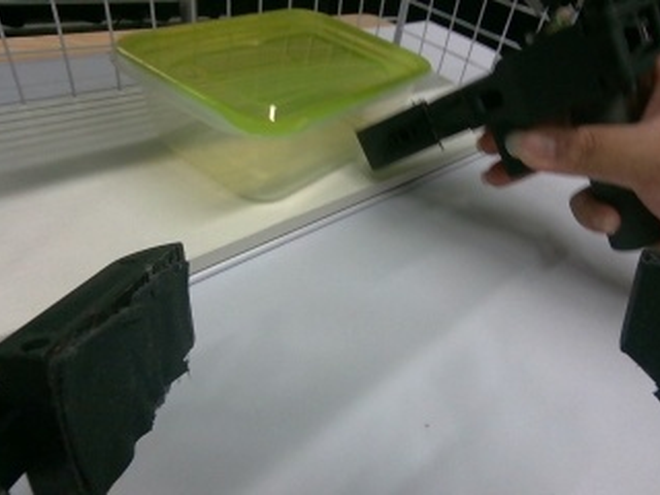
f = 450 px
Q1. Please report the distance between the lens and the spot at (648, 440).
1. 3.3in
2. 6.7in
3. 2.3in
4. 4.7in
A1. 2

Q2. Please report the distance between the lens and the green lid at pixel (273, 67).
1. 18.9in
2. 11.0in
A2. 2

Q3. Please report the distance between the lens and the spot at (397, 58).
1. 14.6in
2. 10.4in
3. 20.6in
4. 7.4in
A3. 2

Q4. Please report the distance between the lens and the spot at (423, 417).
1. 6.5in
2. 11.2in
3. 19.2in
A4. 1

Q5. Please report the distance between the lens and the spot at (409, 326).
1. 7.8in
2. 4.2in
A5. 1

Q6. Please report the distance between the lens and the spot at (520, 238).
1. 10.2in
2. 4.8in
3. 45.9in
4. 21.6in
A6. 1

